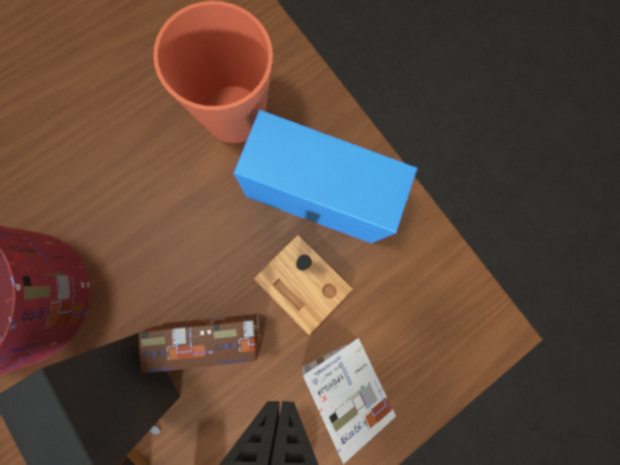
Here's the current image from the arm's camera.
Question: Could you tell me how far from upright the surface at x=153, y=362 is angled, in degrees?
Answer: around 90 degrees

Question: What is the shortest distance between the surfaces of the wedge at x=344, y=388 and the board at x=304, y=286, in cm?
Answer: around 2.5 centimetres

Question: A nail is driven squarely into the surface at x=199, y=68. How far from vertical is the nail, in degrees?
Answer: around 82 degrees

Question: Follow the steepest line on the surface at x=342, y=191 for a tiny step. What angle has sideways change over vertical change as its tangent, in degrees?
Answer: around 90 degrees

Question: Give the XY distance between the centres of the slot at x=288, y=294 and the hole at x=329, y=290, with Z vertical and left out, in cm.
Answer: around 3.9 centimetres

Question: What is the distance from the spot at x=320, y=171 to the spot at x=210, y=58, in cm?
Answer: around 15.5 centimetres

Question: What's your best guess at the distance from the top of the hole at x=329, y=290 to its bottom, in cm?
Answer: around 0.8 centimetres

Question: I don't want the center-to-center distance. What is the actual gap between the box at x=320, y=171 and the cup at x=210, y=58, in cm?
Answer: around 0.7 centimetres

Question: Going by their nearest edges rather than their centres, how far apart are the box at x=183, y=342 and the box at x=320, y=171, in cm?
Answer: around 10.1 centimetres

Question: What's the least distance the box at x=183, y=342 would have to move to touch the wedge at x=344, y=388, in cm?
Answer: around 4.2 centimetres

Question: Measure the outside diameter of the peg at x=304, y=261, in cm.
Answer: around 1.2 centimetres

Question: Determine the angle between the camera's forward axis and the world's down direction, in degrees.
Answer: around 8 degrees

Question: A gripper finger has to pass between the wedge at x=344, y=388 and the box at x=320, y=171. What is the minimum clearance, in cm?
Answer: around 9.3 centimetres

